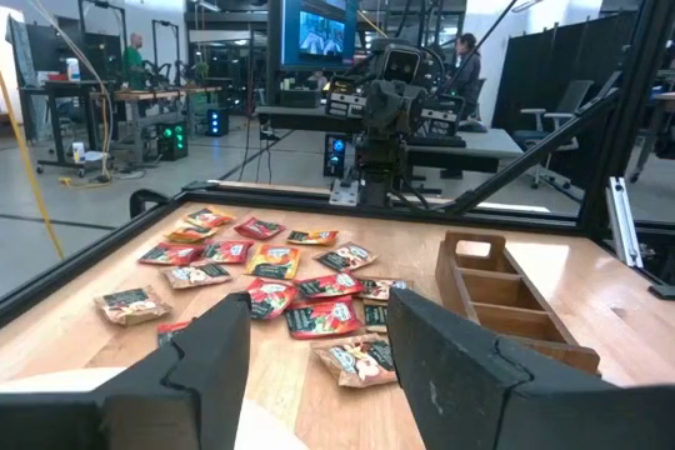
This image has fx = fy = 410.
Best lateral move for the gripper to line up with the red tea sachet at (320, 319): right.
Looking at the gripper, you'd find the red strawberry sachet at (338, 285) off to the right in this shot.
